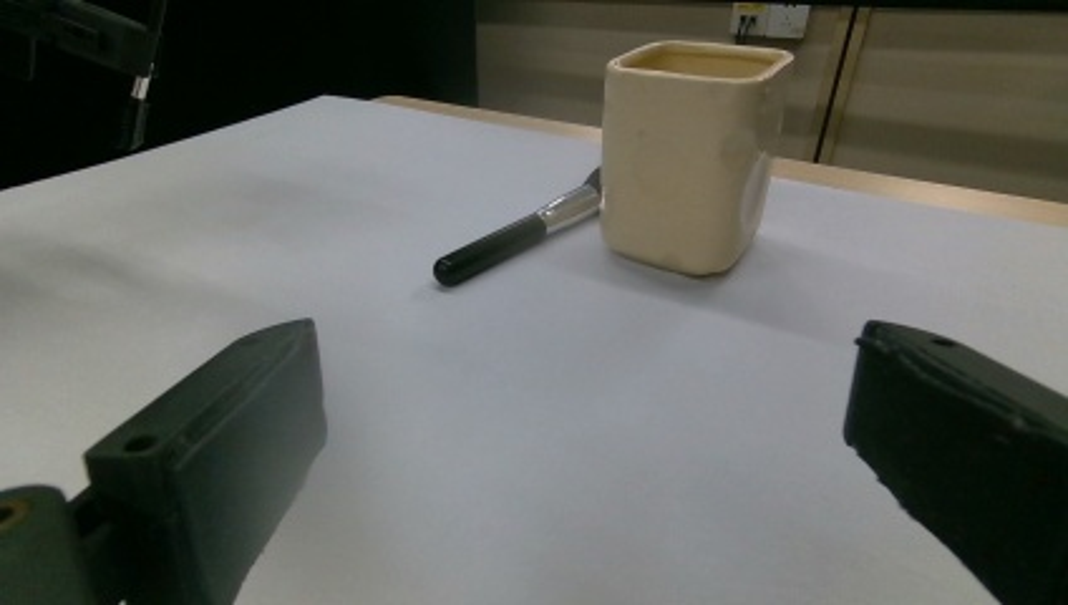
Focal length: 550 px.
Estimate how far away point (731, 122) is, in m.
0.253
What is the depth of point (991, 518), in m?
0.065
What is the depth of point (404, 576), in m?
0.176
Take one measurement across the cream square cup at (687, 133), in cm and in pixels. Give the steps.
True size ~ 13.2 cm
Edge pixels: (664, 267), (703, 44)
Size in pixels = sqrt((703 - 664)**2 + (267 - 44)**2) = 226 px
